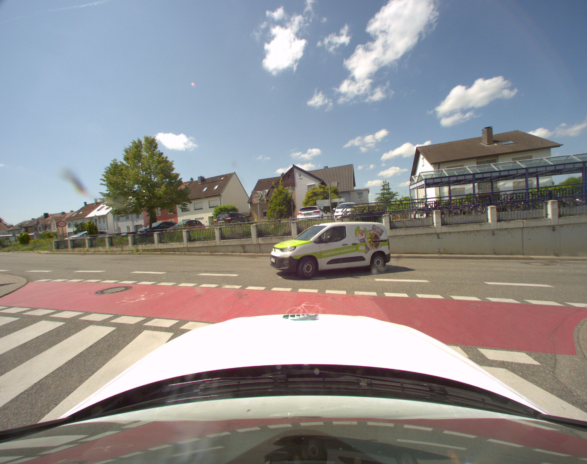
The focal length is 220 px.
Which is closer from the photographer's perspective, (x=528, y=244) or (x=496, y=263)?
(x=496, y=263)

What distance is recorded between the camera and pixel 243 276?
24.3 feet

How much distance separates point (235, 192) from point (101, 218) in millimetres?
39499

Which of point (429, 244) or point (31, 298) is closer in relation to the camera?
point (31, 298)

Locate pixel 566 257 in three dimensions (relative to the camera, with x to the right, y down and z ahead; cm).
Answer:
(1268, 124, 1035)

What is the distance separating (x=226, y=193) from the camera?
134 feet

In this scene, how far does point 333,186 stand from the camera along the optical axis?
28233mm

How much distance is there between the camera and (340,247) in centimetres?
745

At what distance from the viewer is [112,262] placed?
1205cm

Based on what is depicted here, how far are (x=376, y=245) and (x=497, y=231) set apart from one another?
26.3 feet

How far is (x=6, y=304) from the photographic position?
4.88 meters

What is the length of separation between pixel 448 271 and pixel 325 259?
14.9ft

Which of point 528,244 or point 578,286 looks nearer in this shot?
point 578,286

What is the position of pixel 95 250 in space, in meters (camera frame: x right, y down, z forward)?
(-16.09, 1.53, 17.50)

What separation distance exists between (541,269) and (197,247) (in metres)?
17.0

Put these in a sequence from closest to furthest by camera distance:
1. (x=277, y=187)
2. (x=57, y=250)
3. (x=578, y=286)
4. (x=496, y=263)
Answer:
1. (x=578, y=286)
2. (x=496, y=263)
3. (x=57, y=250)
4. (x=277, y=187)

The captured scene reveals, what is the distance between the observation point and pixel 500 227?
36.1ft

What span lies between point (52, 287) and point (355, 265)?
9265 millimetres

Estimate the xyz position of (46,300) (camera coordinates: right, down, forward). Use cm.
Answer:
(-582, 159, 509)

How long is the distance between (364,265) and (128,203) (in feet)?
62.8

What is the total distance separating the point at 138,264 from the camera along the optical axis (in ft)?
35.0

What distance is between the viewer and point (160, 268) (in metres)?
9.20

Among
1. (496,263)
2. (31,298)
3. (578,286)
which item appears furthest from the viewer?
(496,263)
